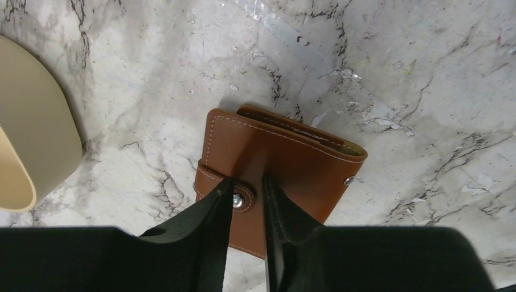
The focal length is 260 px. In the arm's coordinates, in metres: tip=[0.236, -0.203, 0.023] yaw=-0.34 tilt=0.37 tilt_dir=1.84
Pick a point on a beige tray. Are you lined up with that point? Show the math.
Beige tray: pixel (40, 141)
Spot straight below the gripper: (247, 182)
Error right in the image ~ -0.109 m
Error up in the image ~ 0.024 m
Image right, in the arm's axes = (cos(yaw), sin(yaw)) = (cos(-0.34), sin(-0.34)) = (0.943, -0.333)
Image up, in the arm's axes = (-sin(yaw), cos(yaw)) = (0.333, 0.943)
Move = error right * image right + error up * image up = -0.109 * (0.943, -0.333) + 0.024 * (0.333, 0.943) = (-0.095, 0.059) m
Target = tip + move = (0.236, -0.203) + (-0.095, 0.059) = (0.141, -0.144) m
Length of the move = sqrt((-0.095)**2 + 0.059**2) = 0.112 m
Lined up (within 0.02 m)? 0.112 >= 0.02, so no
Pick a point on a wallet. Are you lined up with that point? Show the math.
Wallet: pixel (258, 143)
Spot straight below the gripper: (247, 182)
Error right in the image ~ 0.006 m
Error up in the image ~ 0.027 m
Image right, in the arm's axes = (cos(yaw), sin(yaw)) = (cos(-0.34), sin(-0.34)) = (0.943, -0.333)
Image up, in the arm's axes = (-sin(yaw), cos(yaw)) = (0.333, 0.943)
Move = error right * image right + error up * image up = 0.006 * (0.943, -0.333) + 0.027 * (0.333, 0.943) = (0.015, 0.023) m
Target = tip + move = (0.236, -0.203) + (0.015, 0.023) = (0.251, -0.180) m
Length of the move = sqrt(0.015**2 + 0.023**2) = 0.027 m
Lined up (within 0.02 m)? 0.027 >= 0.02, so no
